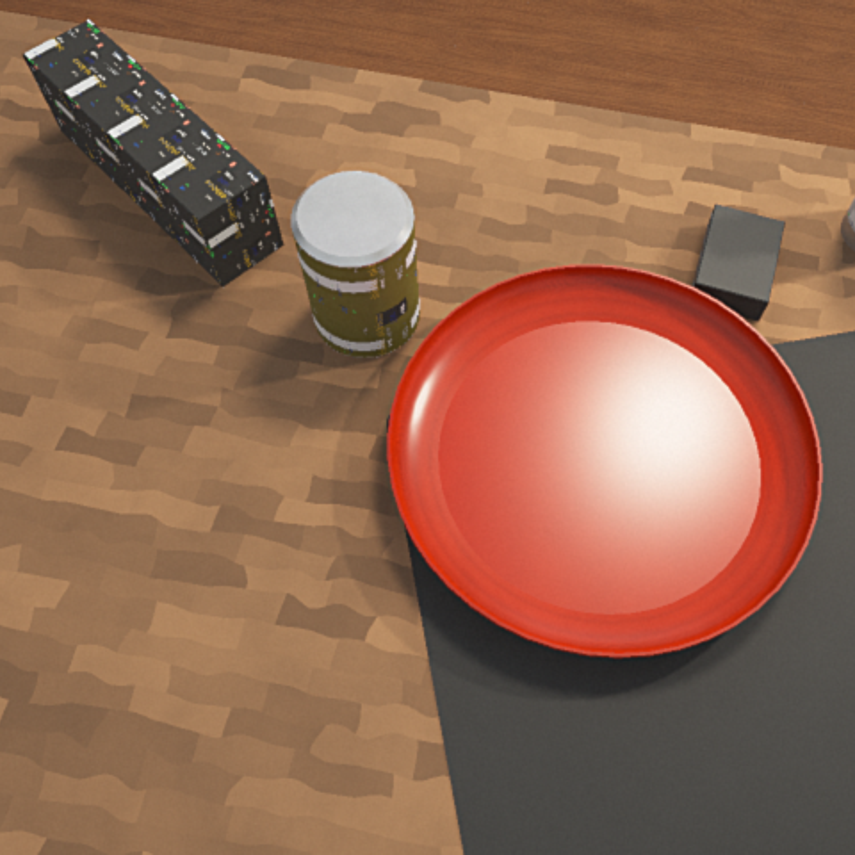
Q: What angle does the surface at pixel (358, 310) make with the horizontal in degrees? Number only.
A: 90
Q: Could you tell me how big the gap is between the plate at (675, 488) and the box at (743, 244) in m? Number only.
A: 0.008
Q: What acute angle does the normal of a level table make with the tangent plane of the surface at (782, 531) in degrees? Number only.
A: 60
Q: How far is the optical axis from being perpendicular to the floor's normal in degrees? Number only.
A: 63
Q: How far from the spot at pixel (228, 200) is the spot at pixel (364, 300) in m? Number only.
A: 0.120
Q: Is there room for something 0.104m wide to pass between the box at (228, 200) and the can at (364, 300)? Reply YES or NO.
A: NO
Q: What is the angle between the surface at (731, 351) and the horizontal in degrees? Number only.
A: 29
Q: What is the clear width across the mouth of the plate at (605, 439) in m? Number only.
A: 0.271
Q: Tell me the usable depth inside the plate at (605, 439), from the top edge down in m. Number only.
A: 0.025
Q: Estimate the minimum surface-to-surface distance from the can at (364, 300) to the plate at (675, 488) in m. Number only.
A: 0.019
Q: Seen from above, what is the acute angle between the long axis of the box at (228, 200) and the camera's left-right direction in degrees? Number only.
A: 47
